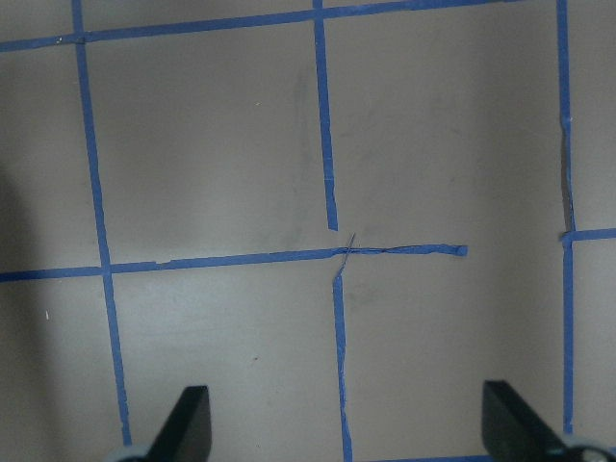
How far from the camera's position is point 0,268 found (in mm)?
480

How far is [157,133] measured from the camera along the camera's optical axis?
1.504 ft

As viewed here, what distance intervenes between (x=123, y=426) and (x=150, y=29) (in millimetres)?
426

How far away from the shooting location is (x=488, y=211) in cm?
45.6

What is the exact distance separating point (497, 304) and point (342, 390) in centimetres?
18.7

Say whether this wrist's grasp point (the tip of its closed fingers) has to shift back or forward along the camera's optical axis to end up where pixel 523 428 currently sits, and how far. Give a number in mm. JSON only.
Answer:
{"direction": "back", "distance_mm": 43}

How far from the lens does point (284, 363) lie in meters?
0.481

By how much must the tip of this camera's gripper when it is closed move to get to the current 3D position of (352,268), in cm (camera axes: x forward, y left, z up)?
(30.7, -3.3, 2.1)

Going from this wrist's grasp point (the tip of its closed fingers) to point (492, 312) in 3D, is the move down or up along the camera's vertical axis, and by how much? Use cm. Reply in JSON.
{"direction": "down", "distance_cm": 2.6}

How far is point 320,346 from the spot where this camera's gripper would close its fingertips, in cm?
32.4

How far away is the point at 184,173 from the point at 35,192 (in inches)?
6.33

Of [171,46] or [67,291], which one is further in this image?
[67,291]

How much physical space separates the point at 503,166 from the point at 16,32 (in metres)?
0.513

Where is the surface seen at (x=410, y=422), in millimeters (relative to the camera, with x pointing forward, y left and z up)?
(484, -110, -205)

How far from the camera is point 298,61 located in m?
0.446

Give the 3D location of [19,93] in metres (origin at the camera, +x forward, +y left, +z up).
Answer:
(0.458, 0.298, 0.143)

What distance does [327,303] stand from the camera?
472 mm

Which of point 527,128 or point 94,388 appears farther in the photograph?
point 94,388

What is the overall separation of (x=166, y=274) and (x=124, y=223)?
69mm

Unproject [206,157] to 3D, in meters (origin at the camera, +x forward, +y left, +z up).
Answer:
(0.459, 0.106, 0.077)

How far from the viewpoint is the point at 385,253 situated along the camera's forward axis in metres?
0.464

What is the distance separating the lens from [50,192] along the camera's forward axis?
0.468m

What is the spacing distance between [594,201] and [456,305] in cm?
17.3

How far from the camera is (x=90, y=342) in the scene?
486mm

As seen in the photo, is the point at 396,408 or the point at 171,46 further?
the point at 396,408
